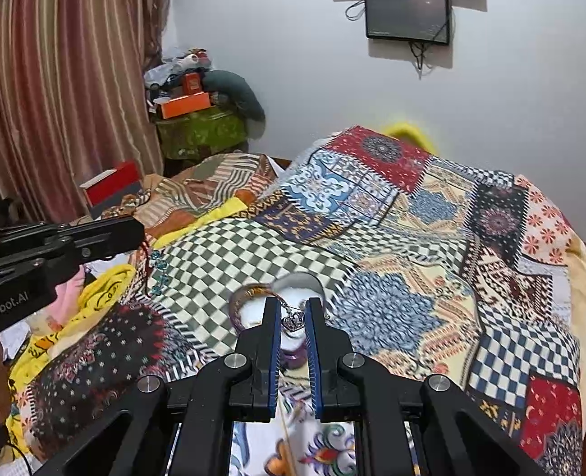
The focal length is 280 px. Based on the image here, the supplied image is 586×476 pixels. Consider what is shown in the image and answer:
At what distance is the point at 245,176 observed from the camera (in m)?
1.056

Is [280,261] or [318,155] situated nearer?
[280,261]

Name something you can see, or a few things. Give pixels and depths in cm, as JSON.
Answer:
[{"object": "heart-shaped tin", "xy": [251, 300], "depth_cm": 29.7}]

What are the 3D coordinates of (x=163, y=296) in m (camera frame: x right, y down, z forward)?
(-0.160, 0.073, 0.314)

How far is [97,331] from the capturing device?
0.930ft

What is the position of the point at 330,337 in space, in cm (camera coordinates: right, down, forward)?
(1.3, 3.4, 9.2)

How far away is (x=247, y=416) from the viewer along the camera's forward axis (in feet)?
0.214

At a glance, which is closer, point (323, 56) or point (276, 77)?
point (323, 56)

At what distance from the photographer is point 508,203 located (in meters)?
0.516

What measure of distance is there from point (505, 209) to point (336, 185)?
418mm

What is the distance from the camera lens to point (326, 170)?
588 mm

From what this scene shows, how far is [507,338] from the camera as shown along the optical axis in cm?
22.4

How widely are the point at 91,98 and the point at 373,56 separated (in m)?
1.676

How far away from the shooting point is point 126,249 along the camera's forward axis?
13.7cm

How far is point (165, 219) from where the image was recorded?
0.811 m

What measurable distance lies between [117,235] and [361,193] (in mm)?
504

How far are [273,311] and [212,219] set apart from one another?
0.533 meters

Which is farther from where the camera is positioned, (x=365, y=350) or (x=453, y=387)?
(x=365, y=350)
